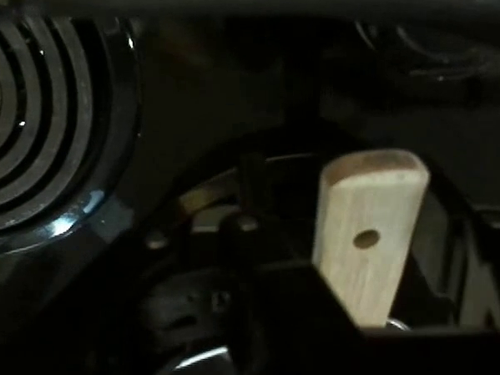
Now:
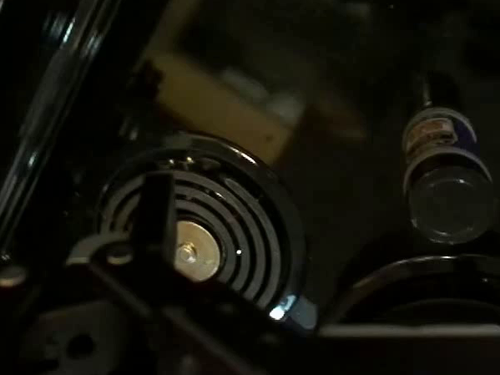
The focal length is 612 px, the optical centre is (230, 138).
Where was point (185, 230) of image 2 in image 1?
out of view
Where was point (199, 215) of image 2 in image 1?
out of view
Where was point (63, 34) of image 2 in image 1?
out of view
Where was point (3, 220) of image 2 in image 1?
out of view
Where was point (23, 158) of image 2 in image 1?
out of view
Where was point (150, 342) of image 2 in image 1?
on the gripper
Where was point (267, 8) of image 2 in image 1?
out of view
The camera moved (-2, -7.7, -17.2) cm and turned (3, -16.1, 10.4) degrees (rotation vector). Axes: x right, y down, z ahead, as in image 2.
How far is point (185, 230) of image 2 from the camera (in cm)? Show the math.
In image 1: out of view, so can't triangulate
Depth by eye: about 47.5 cm
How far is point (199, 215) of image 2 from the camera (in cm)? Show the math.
In image 1: out of view, so can't triangulate
Depth by eye: about 47.1 cm
